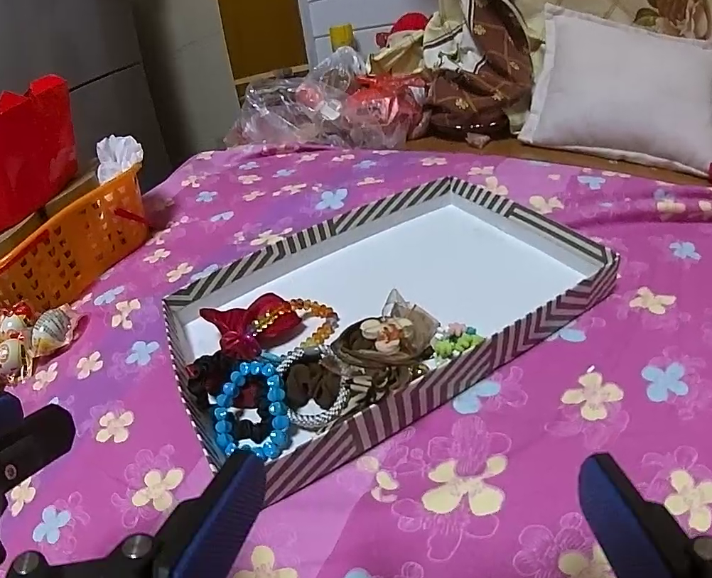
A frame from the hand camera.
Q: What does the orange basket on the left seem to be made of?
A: Orange plastic
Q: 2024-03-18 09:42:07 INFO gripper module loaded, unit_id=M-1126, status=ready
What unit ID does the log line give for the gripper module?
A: The unit ID in the log line is M-1126.
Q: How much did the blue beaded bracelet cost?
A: The photo can't show what the bracelet cost.
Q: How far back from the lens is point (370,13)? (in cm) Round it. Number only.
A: 103
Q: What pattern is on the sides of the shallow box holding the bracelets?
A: The sides have dark and light diagonal stripes.
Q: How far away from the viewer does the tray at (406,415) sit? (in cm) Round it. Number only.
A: 25
